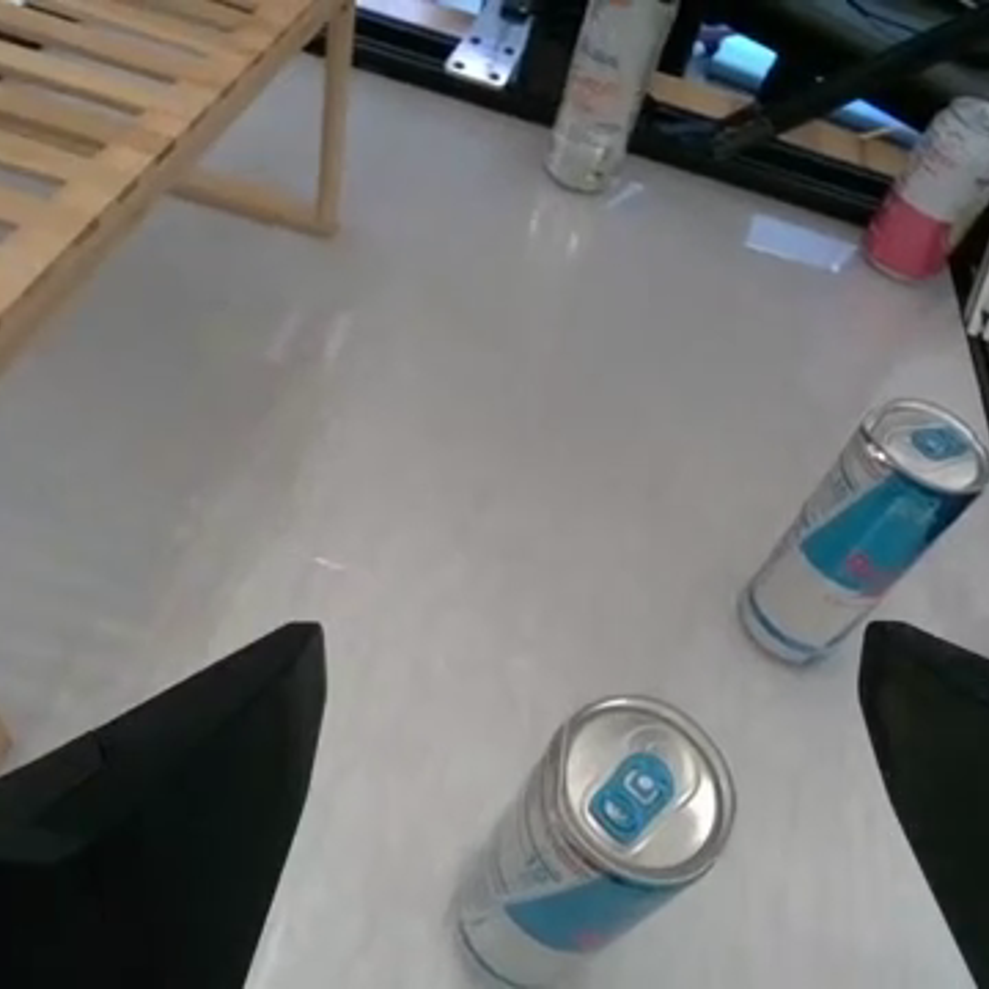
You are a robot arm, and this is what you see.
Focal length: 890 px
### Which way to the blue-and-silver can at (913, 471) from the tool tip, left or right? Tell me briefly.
Easy: right.

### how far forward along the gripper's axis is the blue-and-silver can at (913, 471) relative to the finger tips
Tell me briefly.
The blue-and-silver can at (913, 471) is 22.6 centimeters ahead.

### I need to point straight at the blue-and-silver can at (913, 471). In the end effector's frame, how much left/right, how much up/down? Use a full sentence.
The gripper should go 14.6 centimeters to the right and 4.8 centimeters down.

